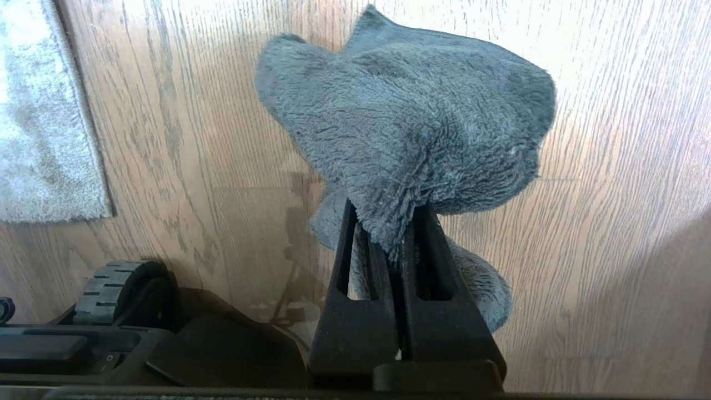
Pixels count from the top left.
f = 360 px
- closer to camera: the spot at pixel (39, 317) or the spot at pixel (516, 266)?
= spot at pixel (516, 266)
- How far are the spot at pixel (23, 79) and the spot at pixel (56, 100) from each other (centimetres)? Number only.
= 4.0
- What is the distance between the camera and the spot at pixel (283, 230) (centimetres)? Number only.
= 51.5
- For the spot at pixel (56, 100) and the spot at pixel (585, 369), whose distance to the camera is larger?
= spot at pixel (585, 369)
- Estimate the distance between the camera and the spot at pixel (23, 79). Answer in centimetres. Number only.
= 43.9
